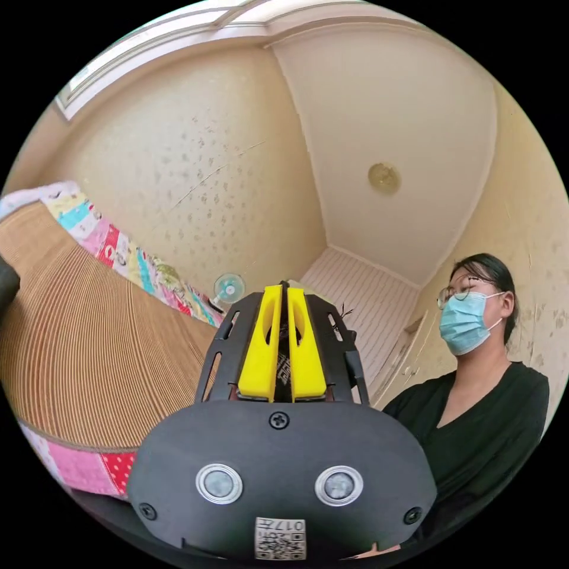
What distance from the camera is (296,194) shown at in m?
2.291

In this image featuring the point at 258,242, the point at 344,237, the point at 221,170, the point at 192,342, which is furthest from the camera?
the point at 344,237

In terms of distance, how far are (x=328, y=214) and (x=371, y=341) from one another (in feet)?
7.879

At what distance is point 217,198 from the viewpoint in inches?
61.10

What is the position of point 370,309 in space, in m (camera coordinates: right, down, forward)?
(1.499, 0.363, 2.824)

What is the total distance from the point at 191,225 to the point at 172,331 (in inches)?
48.58

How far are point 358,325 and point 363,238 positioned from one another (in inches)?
62.03

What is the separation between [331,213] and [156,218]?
8.807 ft

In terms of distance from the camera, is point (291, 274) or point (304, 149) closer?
point (304, 149)

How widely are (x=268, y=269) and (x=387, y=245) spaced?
209.1cm

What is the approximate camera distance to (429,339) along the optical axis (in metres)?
1.220

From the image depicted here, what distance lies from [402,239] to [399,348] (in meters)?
1.821

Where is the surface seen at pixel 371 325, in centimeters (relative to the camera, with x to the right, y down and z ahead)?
(147.1, 63.4, 269.9)

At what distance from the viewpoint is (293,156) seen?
1.867 m

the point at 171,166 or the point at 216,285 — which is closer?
the point at 171,166

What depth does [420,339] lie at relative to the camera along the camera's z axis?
1.461 m

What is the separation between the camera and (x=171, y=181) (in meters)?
1.130

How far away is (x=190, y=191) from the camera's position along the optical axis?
131.1 cm

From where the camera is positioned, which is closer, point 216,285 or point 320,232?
point 216,285

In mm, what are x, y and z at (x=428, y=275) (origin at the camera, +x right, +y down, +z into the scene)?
(2429, -251, 2262)

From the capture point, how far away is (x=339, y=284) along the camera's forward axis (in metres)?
3.196

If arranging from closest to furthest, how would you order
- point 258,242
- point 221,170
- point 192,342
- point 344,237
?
point 192,342, point 221,170, point 258,242, point 344,237

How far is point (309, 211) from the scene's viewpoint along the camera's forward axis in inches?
105.50
